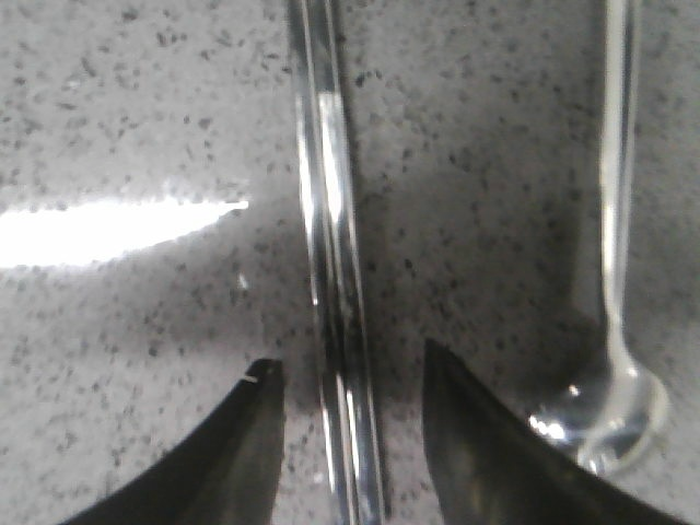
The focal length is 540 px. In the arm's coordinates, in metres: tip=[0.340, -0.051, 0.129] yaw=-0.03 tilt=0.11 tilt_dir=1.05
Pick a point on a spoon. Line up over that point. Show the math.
Spoon: pixel (604, 420)
Where the gripper would land: (355, 360)
Gap right in the image ≈ 0.066 m
Gap up in the image ≈ -0.021 m
Image right, in the arm's axes = (cos(yaw), sin(yaw)) = (cos(-0.03), sin(-0.03)) = (1.000, -0.030)
Image up, in the arm's axes = (-sin(yaw), cos(yaw)) = (0.030, 1.000)
Move = gap right · image right + gap up · image up = 0.066 · (1.000, -0.030) + (-0.021) · (0.030, 1.000) = (0.065, -0.023) m
New position = tip + move = (0.340, -0.051) + (0.065, -0.023) = (0.405, -0.074) m
Distance to move = √(0.065² + (-0.023)²) = 0.069 m
Lined up to begin with (within 0.02 m)? 0.069 ≥ 0.02, so no
